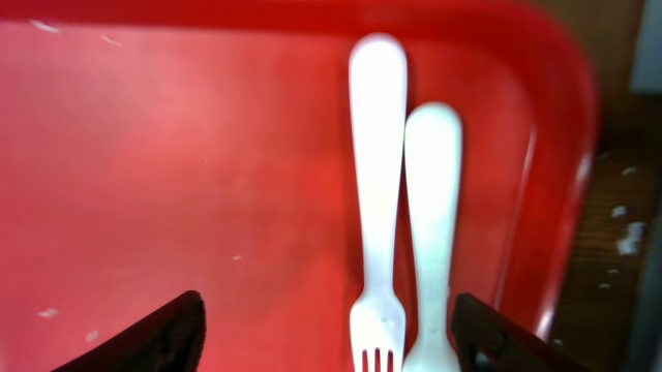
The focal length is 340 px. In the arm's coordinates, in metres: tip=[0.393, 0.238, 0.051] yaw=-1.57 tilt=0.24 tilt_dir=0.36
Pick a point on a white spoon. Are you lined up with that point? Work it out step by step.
White spoon: at (432, 129)
Going straight down, the gripper lands at: (339, 235)
Gap right in the picture ≈ 0.036 m
Gap up in the picture ≈ 0.048 m
Picture right, in the arm's axes = (cos(yaw), sin(yaw)) = (cos(-1.57), sin(-1.57)) = (0.001, -1.000)
Picture up, in the arm's axes = (-sin(yaw), cos(yaw)) = (1.000, 0.001)
Move = gap right · picture right + gap up · picture up = 0.036 · (0.001, -1.000) + 0.048 · (1.000, 0.001) = (0.048, -0.036) m
Goal = tip + move = (0.393, 0.238) + (0.048, -0.036) = (0.441, 0.202) m
Distance to move = √(0.048² + (-0.036)²) = 0.060 m
Lined up (within 0.02 m)? 0.060 ≥ 0.02, so no
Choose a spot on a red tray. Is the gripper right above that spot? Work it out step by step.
Red tray: at (178, 189)
Going straight down, the gripper lands at: (339, 235)
Gap right in the picture ≈ -0.076 m
Gap up in the picture ≈ 0.019 m
Picture right, in the arm's axes = (cos(yaw), sin(yaw)) = (cos(-1.57), sin(-1.57)) = (0.001, -1.000)
Picture up, in the arm's axes = (-sin(yaw), cos(yaw)) = (1.000, 0.001)
Move = gap right · picture right + gap up · picture up = -0.076 · (0.001, -1.000) + 0.019 · (1.000, 0.001) = (0.019, 0.076) m
Goal = tip + move = (0.393, 0.238) + (0.019, 0.076) = (0.412, 0.314) m
Distance to move = √(0.019² + 0.076²) = 0.078 m
Lined up (within 0.02 m)? 0.078 ≥ 0.02, so no
